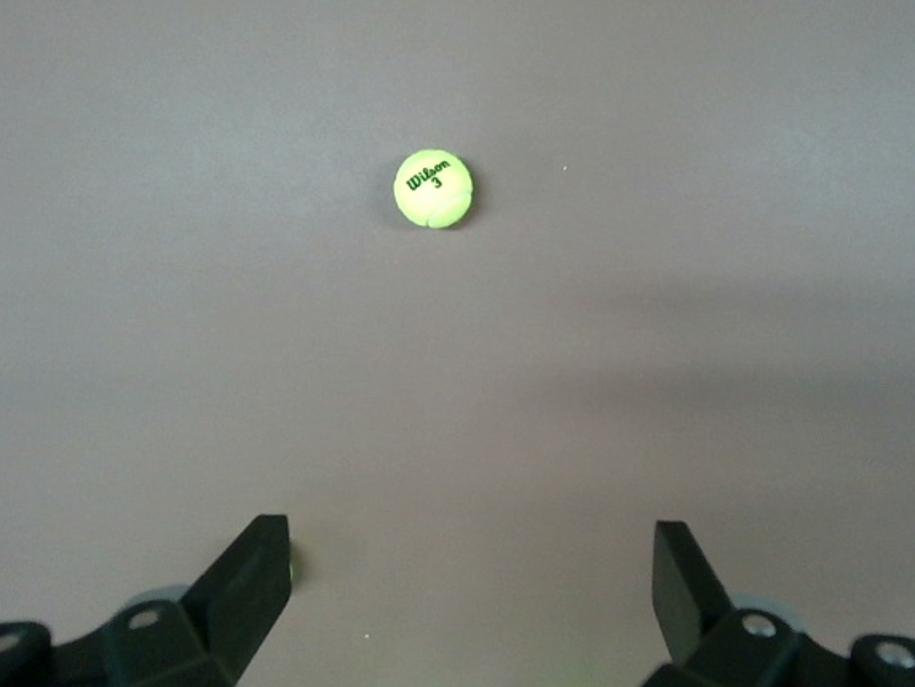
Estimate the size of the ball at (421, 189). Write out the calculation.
Real size ≈ 6.9 cm
Endpoints: (393, 189), (473, 189)
Size in pixels = 473 - 393 = 80 px
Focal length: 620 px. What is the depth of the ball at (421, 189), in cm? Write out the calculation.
Distance = focal length · real size / size in pixels = 620 · 6.9 / 80 = 53.5 cm
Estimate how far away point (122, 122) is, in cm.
57.3
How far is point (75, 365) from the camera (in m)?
0.612
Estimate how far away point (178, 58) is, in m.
0.564
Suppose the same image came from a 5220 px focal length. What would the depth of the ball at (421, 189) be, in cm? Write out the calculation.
Distance = focal length · real size / size in pixels = 5220 · 6.9 / 80 = 450.2 cm
